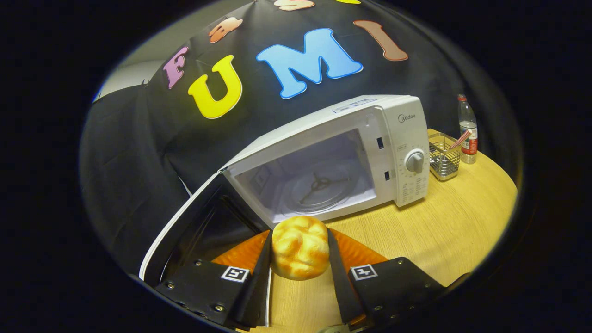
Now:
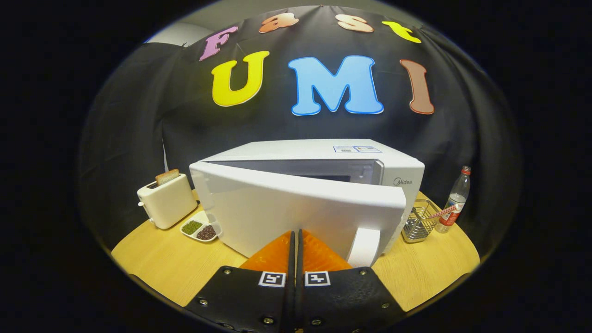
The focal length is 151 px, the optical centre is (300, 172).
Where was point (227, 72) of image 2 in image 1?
[203, 87]
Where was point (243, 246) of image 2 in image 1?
hidden
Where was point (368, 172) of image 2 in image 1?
[372, 119]
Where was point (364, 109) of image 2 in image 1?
[345, 71]
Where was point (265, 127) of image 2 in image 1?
[265, 120]
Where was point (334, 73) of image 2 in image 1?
[302, 51]
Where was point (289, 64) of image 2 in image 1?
[258, 58]
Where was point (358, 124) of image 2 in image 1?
[346, 86]
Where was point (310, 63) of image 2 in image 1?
[275, 50]
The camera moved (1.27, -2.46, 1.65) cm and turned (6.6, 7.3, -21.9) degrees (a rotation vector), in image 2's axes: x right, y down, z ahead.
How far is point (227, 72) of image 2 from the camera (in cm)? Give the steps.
Match in image 1: (203, 87)
Lens distortion: too large to triangulate
Depth by eye ≈ 49.8 cm
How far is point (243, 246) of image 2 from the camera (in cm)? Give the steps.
Match in image 1: hidden, so can't triangulate
Depth by eye ≈ 23.9 cm
